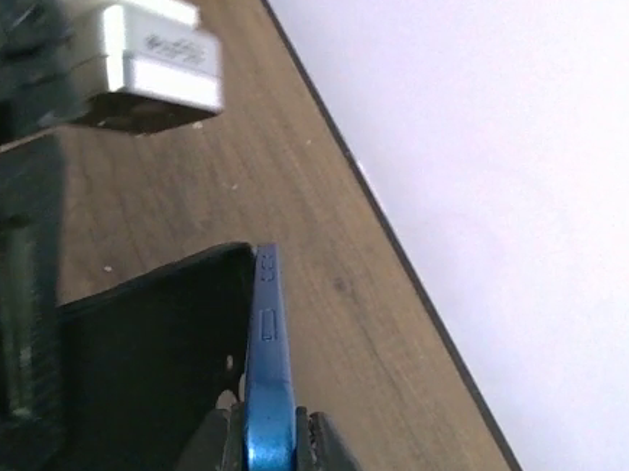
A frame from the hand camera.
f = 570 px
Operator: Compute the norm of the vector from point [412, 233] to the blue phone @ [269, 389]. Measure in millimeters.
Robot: 500 mm
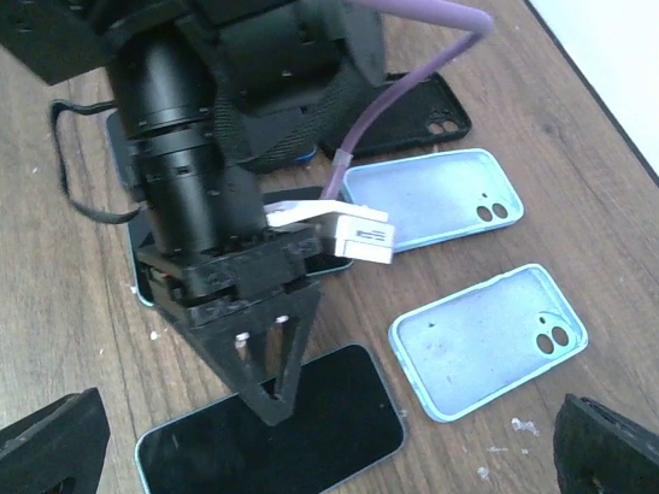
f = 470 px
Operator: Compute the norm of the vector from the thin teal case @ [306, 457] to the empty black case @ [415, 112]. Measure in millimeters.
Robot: 307 mm
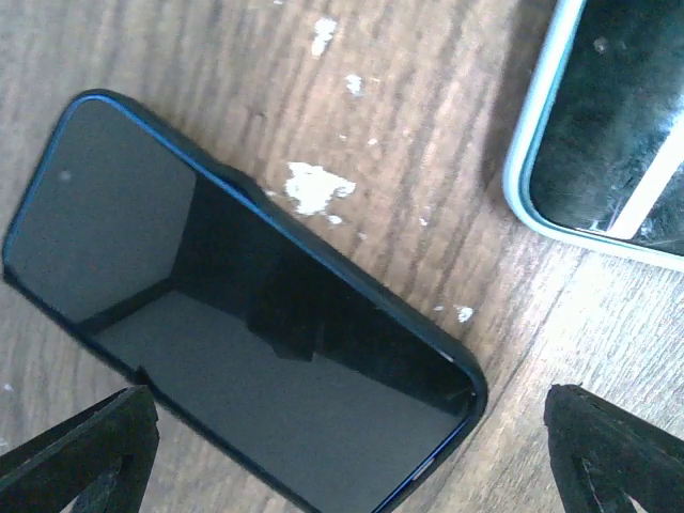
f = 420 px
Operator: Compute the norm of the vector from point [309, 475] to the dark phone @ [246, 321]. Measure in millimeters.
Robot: 55 mm
